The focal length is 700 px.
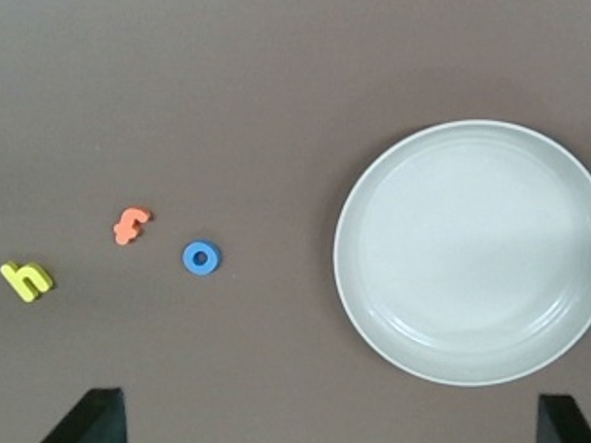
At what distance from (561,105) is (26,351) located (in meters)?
0.444

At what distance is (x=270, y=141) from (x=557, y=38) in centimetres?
21.4

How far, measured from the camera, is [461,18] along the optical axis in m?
0.460

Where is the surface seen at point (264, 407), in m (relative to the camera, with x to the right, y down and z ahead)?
(-0.022, 0.144, 0.568)

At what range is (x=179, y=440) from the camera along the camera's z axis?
58.6cm

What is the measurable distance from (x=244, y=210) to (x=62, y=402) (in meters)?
0.218

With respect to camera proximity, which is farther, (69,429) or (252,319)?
(252,319)

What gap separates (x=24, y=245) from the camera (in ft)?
1.808

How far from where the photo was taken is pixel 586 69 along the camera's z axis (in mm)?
458

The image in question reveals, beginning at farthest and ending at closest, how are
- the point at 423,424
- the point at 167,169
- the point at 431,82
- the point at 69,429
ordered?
1. the point at 423,424
2. the point at 167,169
3. the point at 431,82
4. the point at 69,429

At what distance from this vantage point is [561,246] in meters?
0.493

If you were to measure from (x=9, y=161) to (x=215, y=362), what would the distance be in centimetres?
21.2

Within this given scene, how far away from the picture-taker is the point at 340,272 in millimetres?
502

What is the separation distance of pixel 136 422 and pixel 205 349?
0.281ft

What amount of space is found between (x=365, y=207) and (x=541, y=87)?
0.490 feet

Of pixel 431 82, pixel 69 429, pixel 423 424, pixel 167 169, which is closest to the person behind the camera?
pixel 69 429

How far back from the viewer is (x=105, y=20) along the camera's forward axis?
49.2cm

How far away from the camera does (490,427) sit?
549mm

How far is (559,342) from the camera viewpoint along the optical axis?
1.642 feet

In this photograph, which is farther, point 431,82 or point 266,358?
point 266,358

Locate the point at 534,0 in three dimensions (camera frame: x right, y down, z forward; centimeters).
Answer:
(16.2, -15.0, 44.9)

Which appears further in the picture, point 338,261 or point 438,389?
point 438,389

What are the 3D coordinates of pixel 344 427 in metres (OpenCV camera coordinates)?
(0.040, 0.161, 0.565)
